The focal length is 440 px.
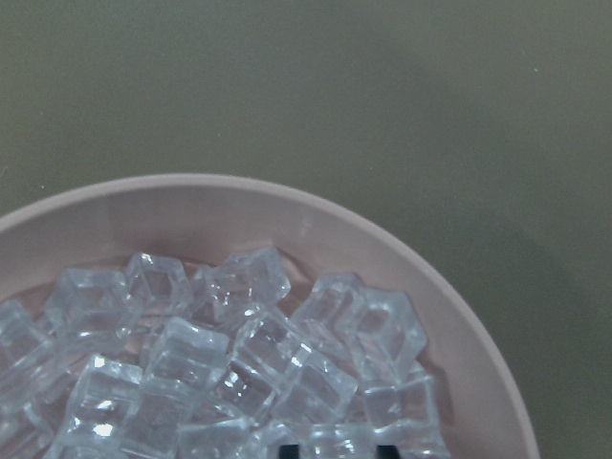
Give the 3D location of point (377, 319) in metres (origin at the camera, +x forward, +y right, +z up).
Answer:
(0.171, 0.027, -0.034)

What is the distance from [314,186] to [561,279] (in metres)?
0.150

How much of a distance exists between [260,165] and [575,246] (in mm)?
184

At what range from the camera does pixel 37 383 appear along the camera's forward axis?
152mm

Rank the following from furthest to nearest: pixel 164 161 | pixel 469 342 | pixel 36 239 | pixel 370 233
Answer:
pixel 164 161 > pixel 469 342 > pixel 370 233 > pixel 36 239

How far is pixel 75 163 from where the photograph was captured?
21.2cm

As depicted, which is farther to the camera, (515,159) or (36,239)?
(515,159)

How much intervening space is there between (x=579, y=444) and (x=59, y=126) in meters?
0.315

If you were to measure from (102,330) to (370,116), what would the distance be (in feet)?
0.552

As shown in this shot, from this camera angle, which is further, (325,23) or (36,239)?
(325,23)

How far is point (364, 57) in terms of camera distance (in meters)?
0.247

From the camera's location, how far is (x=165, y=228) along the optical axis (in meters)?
0.149

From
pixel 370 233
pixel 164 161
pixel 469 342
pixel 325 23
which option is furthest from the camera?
pixel 325 23

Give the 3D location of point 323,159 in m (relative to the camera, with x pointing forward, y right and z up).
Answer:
(0.235, 0.009, 0.038)

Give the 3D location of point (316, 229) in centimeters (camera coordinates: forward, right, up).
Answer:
(15.1, 0.3, 0.1)

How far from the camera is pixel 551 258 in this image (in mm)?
250

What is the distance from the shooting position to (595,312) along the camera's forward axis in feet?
0.824

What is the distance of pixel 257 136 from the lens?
0.755ft

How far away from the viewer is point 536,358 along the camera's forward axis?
24.1 centimetres

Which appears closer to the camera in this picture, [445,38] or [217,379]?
[217,379]

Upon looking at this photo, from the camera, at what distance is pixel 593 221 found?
10.16 inches

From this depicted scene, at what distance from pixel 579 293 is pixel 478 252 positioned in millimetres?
65
